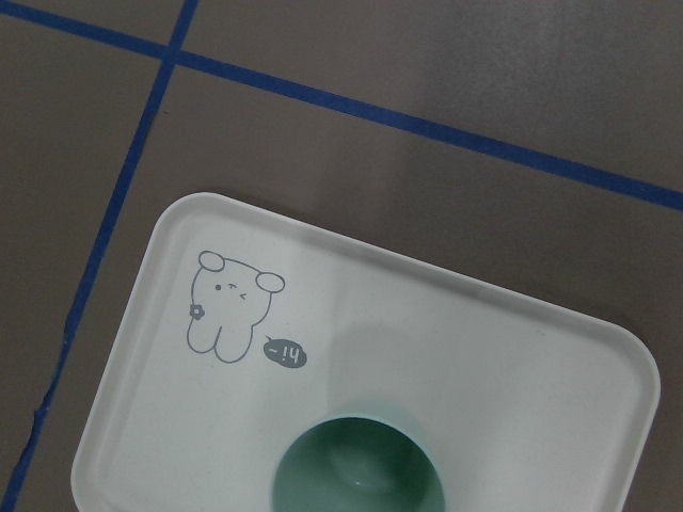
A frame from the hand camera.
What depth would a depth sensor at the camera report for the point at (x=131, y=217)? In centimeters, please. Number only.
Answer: 33
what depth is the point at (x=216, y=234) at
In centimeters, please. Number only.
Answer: 32
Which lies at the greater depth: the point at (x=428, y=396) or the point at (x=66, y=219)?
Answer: point at (x=66, y=219)
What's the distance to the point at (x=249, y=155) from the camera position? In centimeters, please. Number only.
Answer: 32
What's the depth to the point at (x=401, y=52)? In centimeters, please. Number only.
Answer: 31
